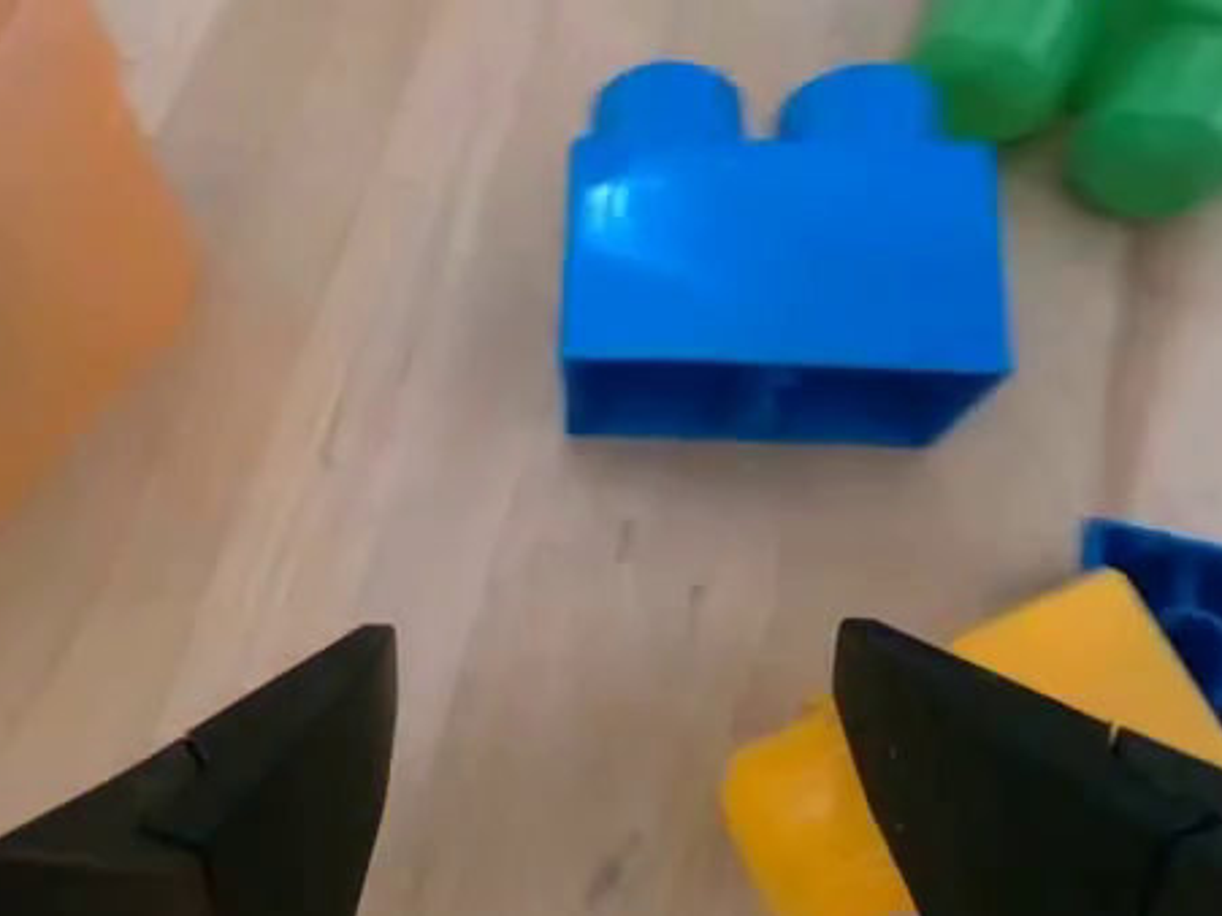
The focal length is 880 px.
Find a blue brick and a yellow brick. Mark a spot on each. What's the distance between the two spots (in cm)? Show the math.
Blue brick: at (784, 258), depth: about 13.5 cm
Yellow brick: at (1106, 668), depth: about 10.8 cm
Difference in the image plane: about 6.6 cm
Depth difference = 13.5 - 10.8 = 2.7 cm
Distance = sqrt(difference in the image plane^2 + depth difference^2) = sqrt(6.6^2 + 2.7^2) = 7.1 cm
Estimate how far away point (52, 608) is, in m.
0.158
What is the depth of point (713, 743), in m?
0.146
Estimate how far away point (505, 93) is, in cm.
18.3
